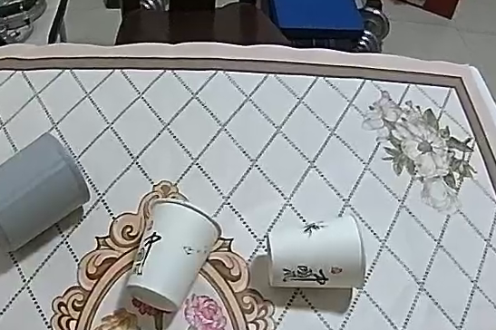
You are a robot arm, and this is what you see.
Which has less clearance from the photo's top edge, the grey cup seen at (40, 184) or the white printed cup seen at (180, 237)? The grey cup.
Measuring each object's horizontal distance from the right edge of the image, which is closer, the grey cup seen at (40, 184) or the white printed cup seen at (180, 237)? The white printed cup.
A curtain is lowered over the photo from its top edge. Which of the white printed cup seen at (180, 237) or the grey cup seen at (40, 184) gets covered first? The grey cup.
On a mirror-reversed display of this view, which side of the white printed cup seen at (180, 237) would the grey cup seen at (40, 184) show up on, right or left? Right.
